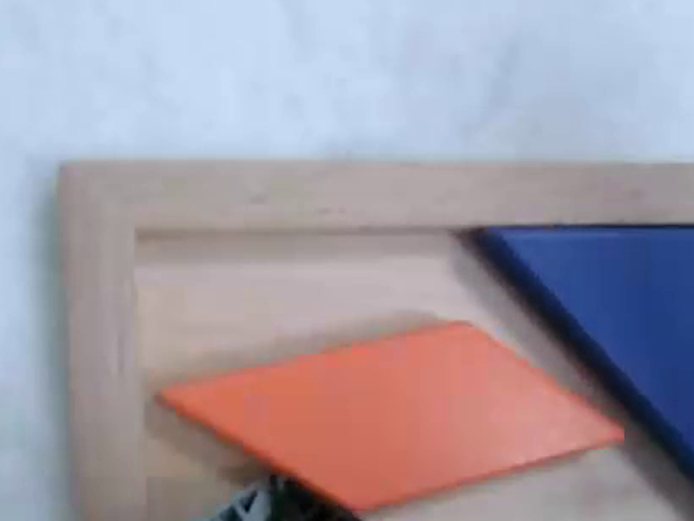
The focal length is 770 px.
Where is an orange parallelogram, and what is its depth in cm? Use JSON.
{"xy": [395, 416], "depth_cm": 13.5}
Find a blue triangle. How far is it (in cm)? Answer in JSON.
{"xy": [648, 326], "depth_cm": 14.3}
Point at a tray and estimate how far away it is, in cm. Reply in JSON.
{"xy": [97, 383], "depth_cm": 12.6}
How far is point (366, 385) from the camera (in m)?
0.134
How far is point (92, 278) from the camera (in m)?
0.125
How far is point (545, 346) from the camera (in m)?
0.145
